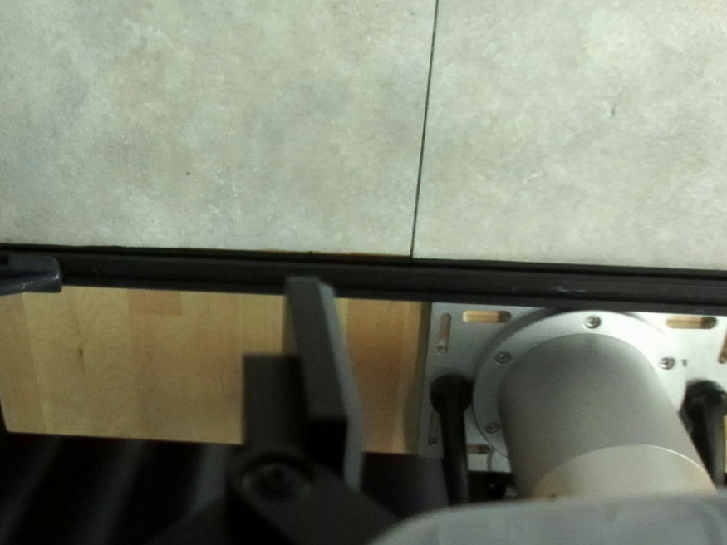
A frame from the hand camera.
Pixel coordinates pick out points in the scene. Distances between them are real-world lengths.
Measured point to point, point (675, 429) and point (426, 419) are 0.164 metres apart.
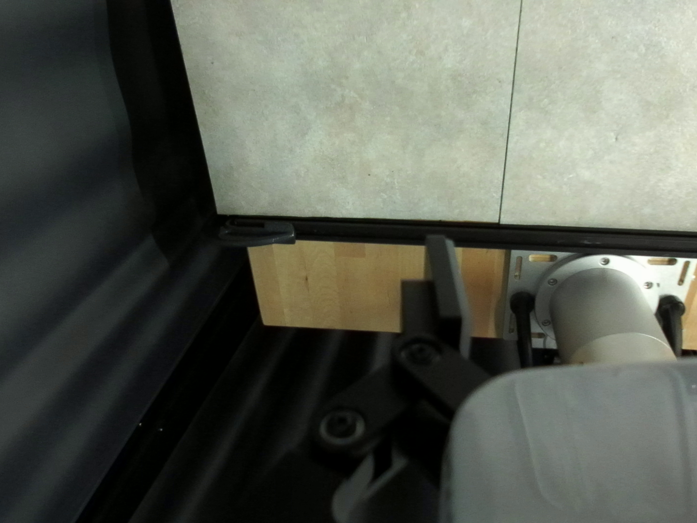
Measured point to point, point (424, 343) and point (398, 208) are 0.435 metres apart.
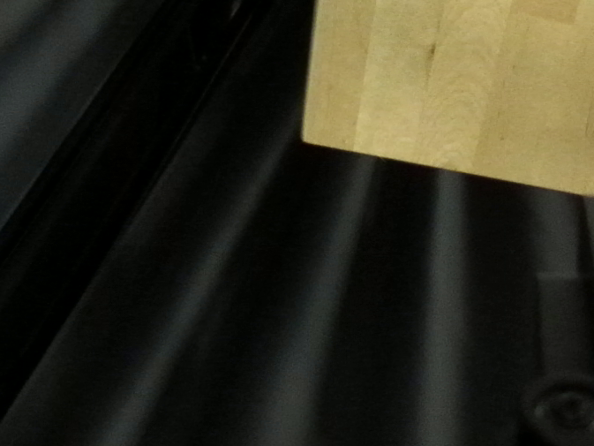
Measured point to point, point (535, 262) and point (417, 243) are 0.107 metres apart.
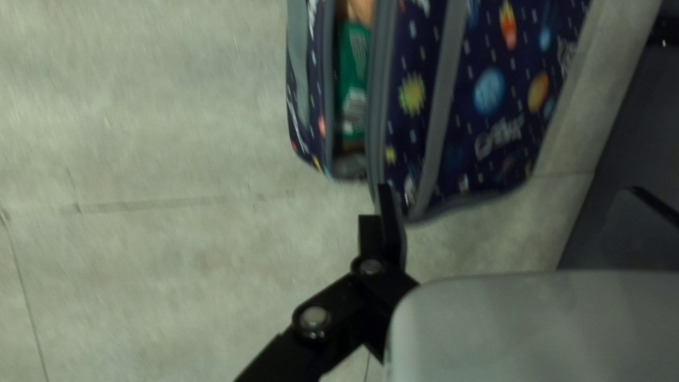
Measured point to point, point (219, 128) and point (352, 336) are 0.216 metres apart.
